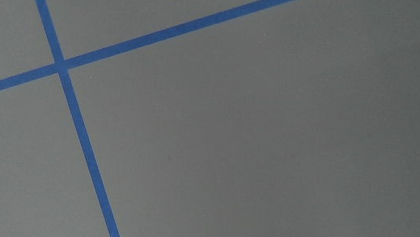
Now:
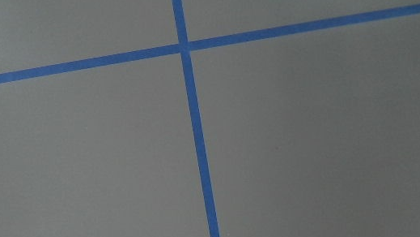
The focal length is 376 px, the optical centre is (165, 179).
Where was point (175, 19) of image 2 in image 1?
[47, 37]
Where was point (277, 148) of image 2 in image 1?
[170, 157]
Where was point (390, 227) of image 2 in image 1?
[290, 221]
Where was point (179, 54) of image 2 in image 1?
[56, 74]
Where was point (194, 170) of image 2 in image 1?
[90, 191]
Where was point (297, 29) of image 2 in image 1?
[174, 32]
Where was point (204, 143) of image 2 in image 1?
[96, 162]
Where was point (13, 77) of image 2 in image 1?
out of view
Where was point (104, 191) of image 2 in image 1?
[3, 224]
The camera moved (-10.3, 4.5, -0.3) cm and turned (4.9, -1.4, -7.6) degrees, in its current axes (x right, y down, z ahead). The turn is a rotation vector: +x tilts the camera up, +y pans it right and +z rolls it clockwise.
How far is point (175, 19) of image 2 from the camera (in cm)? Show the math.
Match in image 1: (47, 37)
Lens distortion: small
Corrected for the turn = (47, 37) rotated by (-4.9, 1.4, 7.6) degrees = (77, 60)
Disparity in x = 77 − 175 = -98 px
Pixels from centre = 77 − 165 = -88 px
Depth = (focal length × move right − pixels from centre × move ahead) / disparity = (376 × (-10.3) − (-88) × (-0.3)) / (-98) = (-3872.8 − 26.4) / (-98) = -3899.2 / (-98) = 39.8 cm
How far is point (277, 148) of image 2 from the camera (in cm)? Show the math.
Match in image 1: (170, 157)
Lens distortion: small
Corrected for the turn = (170, 157) rotated by (-4.9, 1.4, 7.6) degrees = (180, 191)
Disparity in x = 180 − 277 = -97 px
Pixels from centre = 180 − 165 = 15 px
Depth = (focal length × move right − pixels from centre × move ahead) / disparity = (376 × (-10.3) − 15 × (-0.3)) / (-97) = (-3872.8 − (-4.5)) / (-97) = -3868.3 / (-97) = 39.9 cm
